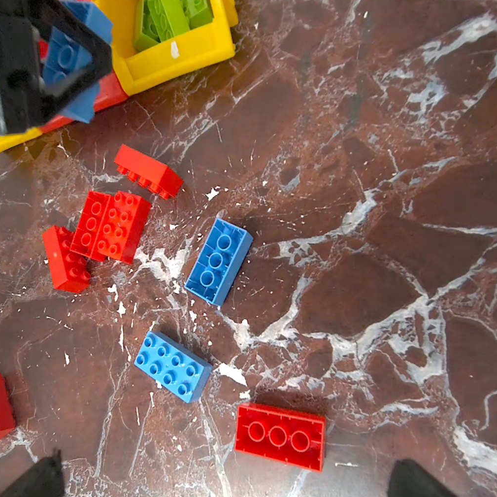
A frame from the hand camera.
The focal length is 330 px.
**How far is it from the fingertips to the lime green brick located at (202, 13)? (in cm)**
About 38.9 cm

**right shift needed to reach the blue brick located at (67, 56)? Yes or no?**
No

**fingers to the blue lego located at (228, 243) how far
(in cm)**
About 21.4 cm

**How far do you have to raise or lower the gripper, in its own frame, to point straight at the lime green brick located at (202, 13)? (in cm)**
Up 16.5 cm

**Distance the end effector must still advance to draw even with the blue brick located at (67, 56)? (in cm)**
About 20.1 cm

